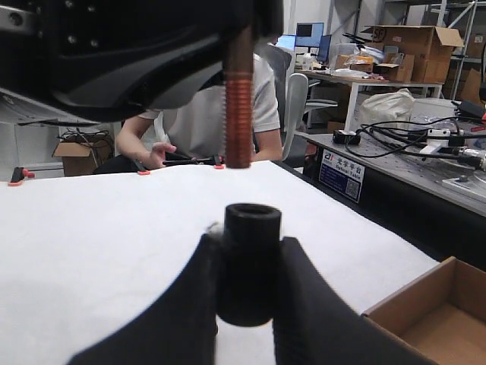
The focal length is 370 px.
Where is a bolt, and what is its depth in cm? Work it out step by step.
Position in the image: (239, 115)
Edges: (238, 168), (239, 34)
Size in the image = sqrt((239 - 238)^2 + (168 - 34)^2) = 134 px
Real size ≈ 3.9 cm
Depth = focal length * real size / size in the image = 370 * 3.9 / 134 = 10.8 cm
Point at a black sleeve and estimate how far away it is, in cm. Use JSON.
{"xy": [248, 259], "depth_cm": 10.7}
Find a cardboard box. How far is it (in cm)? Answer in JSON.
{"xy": [425, 318], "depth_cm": 34.2}
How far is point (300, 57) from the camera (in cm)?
335.5
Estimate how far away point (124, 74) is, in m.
0.124
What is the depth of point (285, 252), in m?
0.108
